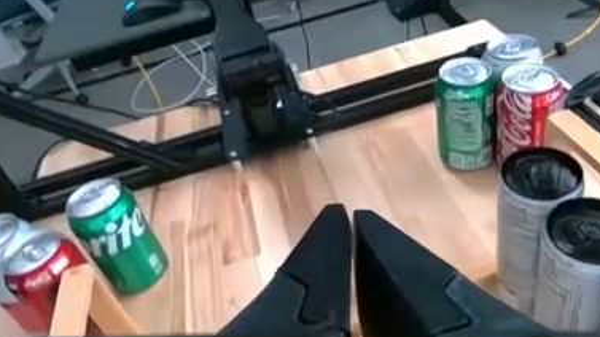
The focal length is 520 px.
<question>In this image, which is closer: the spot at <319, 318> or the spot at <199, 15>?</question>
<answer>the spot at <319, 318></answer>
<question>Relative to the camera, is the spot at <533, 266> farther off than the spot at <247, 94>?</question>
<answer>no</answer>
<question>I'd like the distance from the camera to the spot at <405, 8>. [inches]</question>
<answer>106.3 inches</answer>
<question>The spot at <476, 220> vs the spot at <72, 58>: is the first one nearer the camera?</question>
<answer>yes</answer>
<question>how far away is the spot at <247, 94> from the spot at <533, 266>
[inches]</question>
<answer>16.6 inches</answer>
